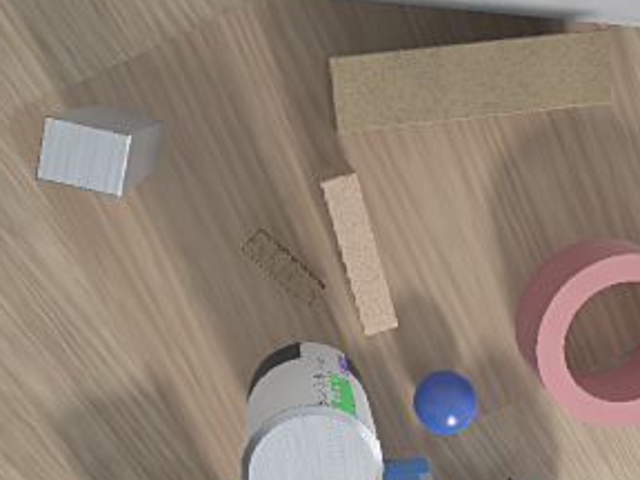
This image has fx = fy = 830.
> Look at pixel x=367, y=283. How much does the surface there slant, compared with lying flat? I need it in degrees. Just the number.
0
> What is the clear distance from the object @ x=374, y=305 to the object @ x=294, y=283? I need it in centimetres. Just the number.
1.5
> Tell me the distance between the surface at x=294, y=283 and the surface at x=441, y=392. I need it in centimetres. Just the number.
11.1
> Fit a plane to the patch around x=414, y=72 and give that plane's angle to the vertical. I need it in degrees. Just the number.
90
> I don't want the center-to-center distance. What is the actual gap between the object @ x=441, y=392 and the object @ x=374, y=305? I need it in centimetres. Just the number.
5.2
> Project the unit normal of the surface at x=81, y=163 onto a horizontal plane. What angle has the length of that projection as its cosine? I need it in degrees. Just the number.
90
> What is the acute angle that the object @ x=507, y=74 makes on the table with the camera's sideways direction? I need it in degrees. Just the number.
7
